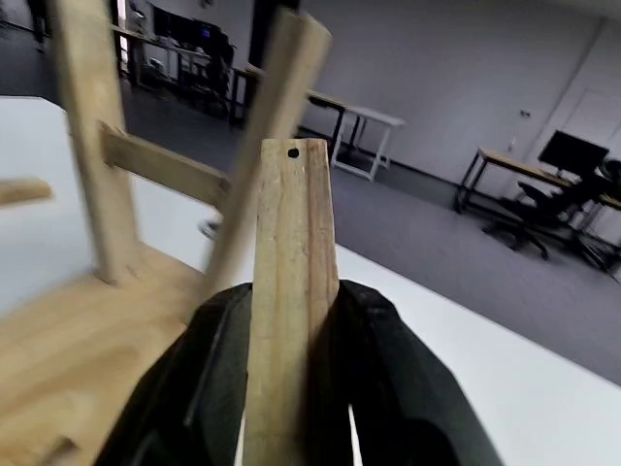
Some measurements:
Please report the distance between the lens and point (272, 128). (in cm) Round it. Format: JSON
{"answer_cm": 16}
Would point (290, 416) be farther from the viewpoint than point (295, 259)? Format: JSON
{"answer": false}
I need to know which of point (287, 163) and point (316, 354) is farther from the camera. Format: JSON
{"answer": "point (287, 163)"}
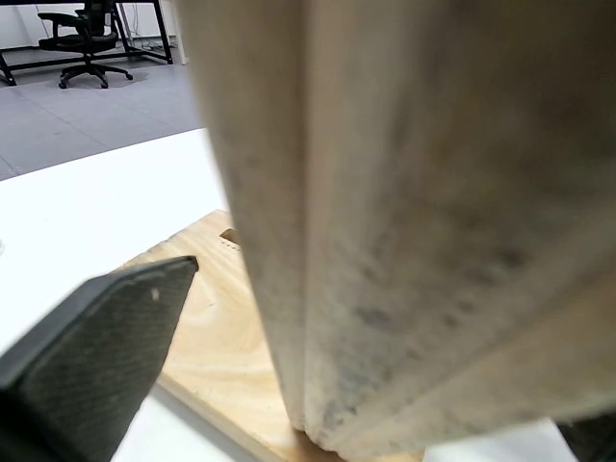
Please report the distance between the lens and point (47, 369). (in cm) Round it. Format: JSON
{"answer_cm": 5}
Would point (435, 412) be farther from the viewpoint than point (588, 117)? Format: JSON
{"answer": true}
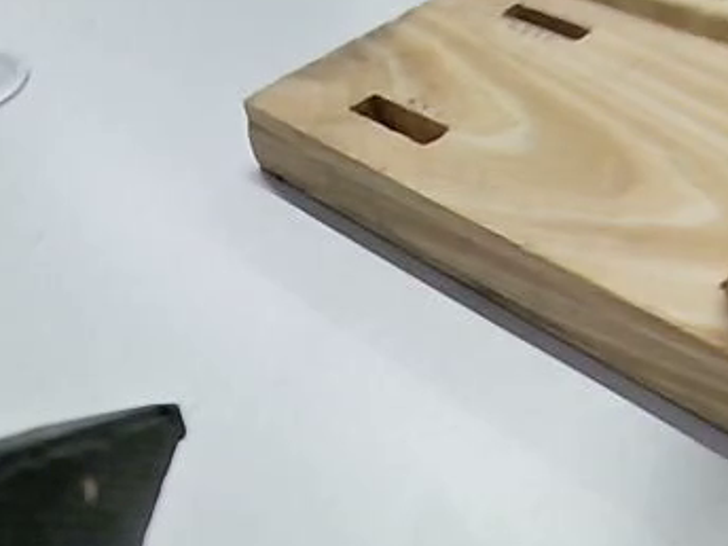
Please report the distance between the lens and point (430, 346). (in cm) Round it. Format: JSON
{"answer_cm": 20}
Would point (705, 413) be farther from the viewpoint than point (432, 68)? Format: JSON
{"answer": false}
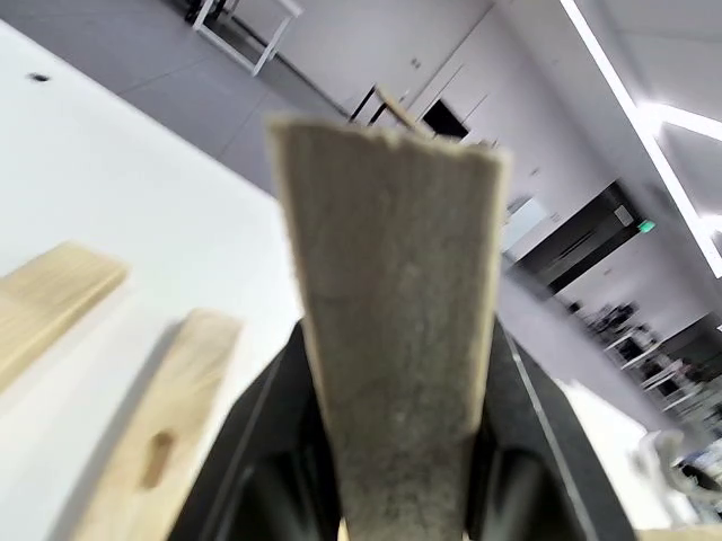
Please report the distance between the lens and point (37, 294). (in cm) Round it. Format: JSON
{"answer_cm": 22}
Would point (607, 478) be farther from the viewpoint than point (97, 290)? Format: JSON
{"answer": false}
